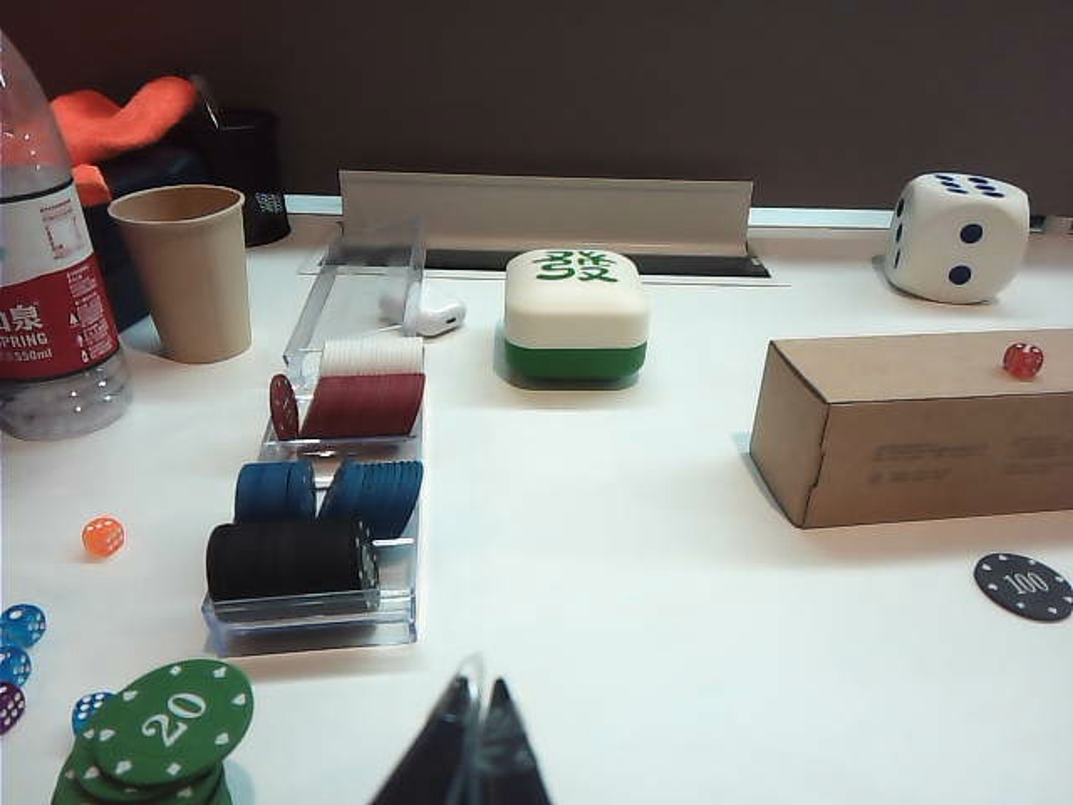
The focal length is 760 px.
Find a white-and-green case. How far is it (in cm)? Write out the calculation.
Position in the image: (575, 312)
Edges: (503, 318), (647, 318)
Size in pixels = 647 − 503 = 144 px
Actual size ≈ 8.4 cm
Depth = focal length × actual size / size in pixels = 760 × 8.4 / 144 = 44.3 cm
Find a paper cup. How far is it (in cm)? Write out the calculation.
Position in the image: (183, 269)
Edges: (175, 185), (183, 362)
Size in pixels = √((183 − 175)² + (362 − 185)²) = 177 px
Actual size ≈ 11.0 cm
Depth = focal length × actual size / size in pixels = 760 × 11.0 / 177 = 47.2 cm
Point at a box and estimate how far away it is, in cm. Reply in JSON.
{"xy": [914, 428], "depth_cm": 33.5}
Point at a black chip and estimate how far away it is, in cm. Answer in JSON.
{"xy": [1023, 586], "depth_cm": 32.3}
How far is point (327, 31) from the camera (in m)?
0.648
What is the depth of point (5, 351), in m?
0.366
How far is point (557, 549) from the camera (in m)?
0.338
